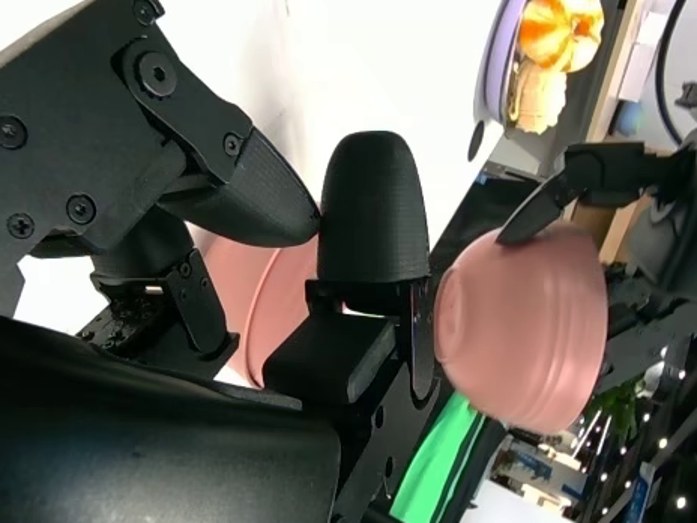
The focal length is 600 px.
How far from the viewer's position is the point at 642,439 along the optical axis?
16.026ft

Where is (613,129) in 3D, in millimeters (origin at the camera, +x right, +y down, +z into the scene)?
(931, -461, 2082)

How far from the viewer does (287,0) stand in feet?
1.093

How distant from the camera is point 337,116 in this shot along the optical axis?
1.423 feet

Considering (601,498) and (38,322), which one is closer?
(38,322)

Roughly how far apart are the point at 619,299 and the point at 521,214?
0.066 metres

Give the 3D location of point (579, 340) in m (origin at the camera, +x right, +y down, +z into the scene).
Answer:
(0.110, 0.038, 0.280)

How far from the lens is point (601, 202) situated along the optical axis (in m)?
0.291

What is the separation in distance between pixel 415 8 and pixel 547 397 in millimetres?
338

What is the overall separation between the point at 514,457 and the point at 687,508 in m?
1.463

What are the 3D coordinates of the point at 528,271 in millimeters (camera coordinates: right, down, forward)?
(89, 5, 293)

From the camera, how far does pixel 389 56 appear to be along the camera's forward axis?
477 mm

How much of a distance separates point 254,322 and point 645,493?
5483mm

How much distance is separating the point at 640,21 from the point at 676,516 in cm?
463.9

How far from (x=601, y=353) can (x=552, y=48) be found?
52.4cm

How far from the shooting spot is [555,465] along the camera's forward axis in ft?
16.428

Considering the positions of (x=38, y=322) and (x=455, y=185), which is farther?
(x=455, y=185)

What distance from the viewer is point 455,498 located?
1.252m

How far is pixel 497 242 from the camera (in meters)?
0.306

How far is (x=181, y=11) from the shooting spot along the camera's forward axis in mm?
265

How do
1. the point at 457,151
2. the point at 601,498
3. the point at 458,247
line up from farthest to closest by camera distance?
the point at 601,498
the point at 458,247
the point at 457,151

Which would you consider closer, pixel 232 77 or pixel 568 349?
pixel 568 349

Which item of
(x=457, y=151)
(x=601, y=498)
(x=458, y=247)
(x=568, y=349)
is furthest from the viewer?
(x=601, y=498)
